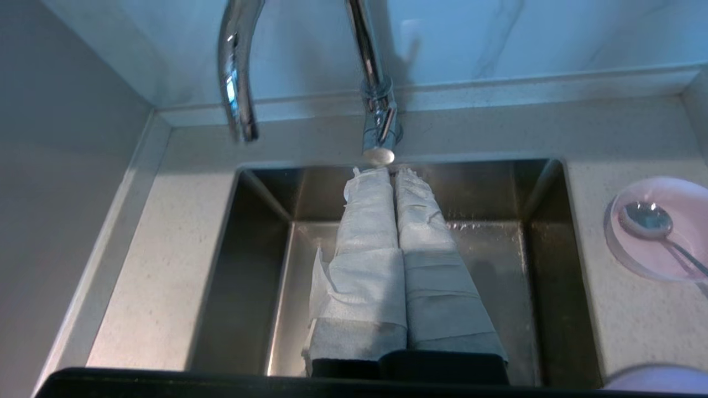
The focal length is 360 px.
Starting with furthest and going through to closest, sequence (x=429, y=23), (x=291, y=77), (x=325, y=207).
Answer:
(x=325, y=207) → (x=291, y=77) → (x=429, y=23)

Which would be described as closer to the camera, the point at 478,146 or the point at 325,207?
the point at 478,146

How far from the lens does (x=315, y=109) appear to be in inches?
23.76

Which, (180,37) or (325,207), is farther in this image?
(325,207)

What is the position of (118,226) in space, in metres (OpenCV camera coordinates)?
(-0.382, 0.042, 0.569)

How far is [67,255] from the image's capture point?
50.5 cm

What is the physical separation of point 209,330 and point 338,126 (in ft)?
1.223

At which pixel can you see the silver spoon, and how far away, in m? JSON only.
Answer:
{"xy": [650, 221], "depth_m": 0.419}

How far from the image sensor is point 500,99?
0.546 metres

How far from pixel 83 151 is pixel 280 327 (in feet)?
1.457

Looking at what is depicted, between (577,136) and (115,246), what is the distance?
72.3 cm

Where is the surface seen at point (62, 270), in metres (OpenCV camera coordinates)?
(-0.413, 0.100, 0.497)

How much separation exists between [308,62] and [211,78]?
172 millimetres

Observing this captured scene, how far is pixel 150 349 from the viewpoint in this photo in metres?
0.488

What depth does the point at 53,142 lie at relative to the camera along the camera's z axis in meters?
0.493

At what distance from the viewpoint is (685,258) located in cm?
39.7

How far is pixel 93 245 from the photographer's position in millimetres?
541

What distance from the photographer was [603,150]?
0.488 m
